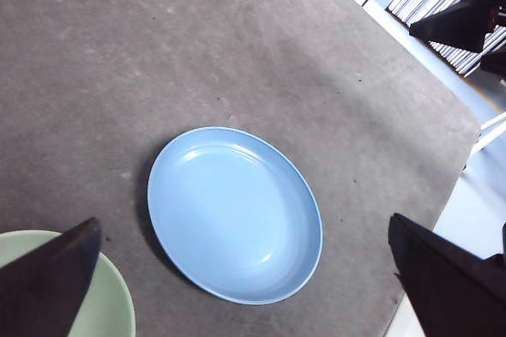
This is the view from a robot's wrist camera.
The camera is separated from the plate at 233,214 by 0.421 metres.
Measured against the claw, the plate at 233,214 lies left.
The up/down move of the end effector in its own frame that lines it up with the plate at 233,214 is 0.159 metres down.
